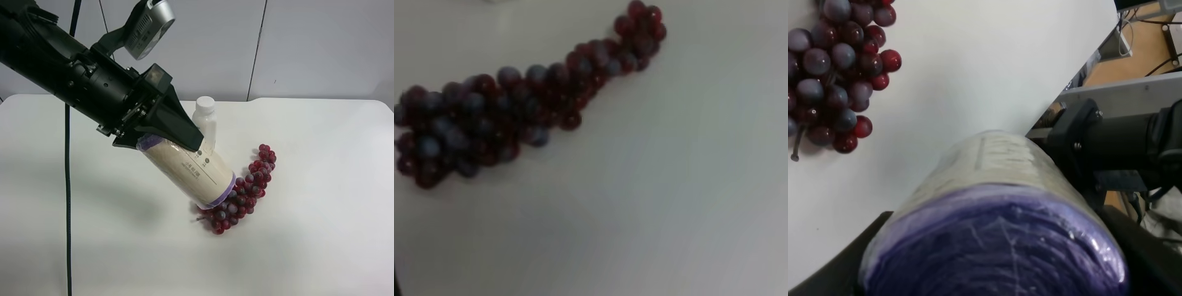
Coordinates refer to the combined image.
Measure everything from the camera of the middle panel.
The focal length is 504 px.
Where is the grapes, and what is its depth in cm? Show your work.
Position in the image: (513, 109)
Edges: (398, 149), (659, 47)
Size in the image = sqrt((659 - 398)**2 + (149 - 47)**2) = 280 px
Physical size ~ 23.9 cm
Distance = focal length * physical size / size in the image = 504 * 23.9 / 280 = 43.0 cm
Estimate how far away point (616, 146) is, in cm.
43.6
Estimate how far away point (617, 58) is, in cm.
44.7
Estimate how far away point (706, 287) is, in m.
0.380
